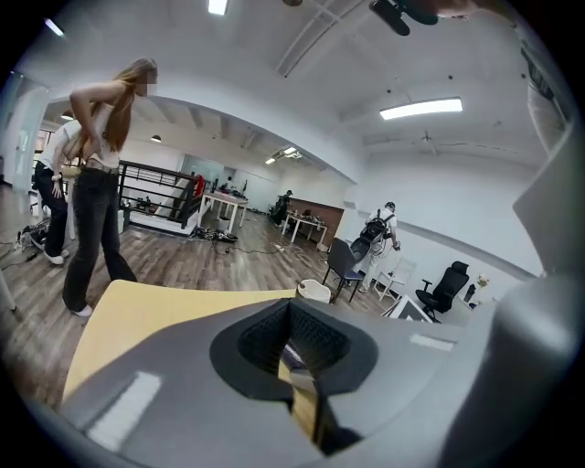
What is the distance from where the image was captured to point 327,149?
2.749 m

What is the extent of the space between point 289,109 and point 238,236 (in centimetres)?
287.4

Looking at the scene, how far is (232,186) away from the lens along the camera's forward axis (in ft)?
16.982

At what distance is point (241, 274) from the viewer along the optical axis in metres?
1.685

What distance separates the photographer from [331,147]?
109.30 inches

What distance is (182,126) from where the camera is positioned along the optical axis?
376.5cm

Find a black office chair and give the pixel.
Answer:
[443,288]

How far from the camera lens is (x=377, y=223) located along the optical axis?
2041 millimetres

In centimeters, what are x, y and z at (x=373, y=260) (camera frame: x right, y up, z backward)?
(155.9, -52.0, -231.3)

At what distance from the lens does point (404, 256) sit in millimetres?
2485

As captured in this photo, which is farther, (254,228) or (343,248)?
(254,228)

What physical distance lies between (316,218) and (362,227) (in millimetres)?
1627

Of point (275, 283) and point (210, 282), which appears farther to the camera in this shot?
point (275, 283)

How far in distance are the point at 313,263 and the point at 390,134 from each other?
139.38 inches

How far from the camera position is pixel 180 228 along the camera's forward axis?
2051 millimetres

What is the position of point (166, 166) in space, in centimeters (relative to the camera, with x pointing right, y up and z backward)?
(-493.2, 263.6, -414.1)

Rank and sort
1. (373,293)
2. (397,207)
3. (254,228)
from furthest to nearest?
1. (254,228)
2. (397,207)
3. (373,293)

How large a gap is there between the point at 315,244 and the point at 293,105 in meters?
4.096
